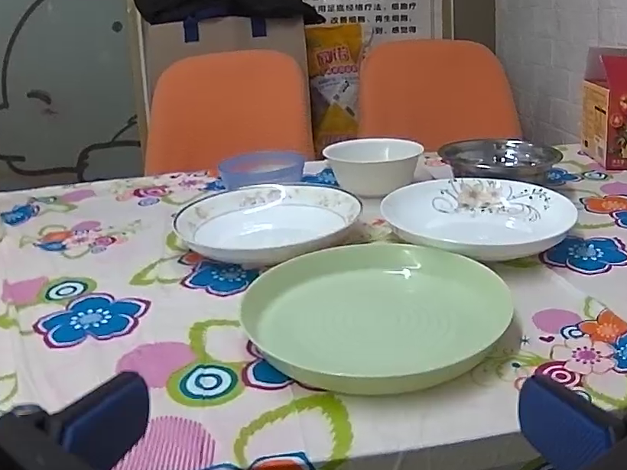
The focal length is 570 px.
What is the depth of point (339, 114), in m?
1.52
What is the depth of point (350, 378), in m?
0.30
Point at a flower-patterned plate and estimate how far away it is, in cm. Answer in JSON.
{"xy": [477, 216], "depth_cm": 54.7}
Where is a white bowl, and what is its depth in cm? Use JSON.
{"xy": [375, 163], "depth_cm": 59.5}
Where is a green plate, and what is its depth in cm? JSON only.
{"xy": [378, 316], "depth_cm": 38.9}
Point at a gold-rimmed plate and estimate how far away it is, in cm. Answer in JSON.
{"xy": [265, 219], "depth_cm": 56.2}
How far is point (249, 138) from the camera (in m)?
1.16
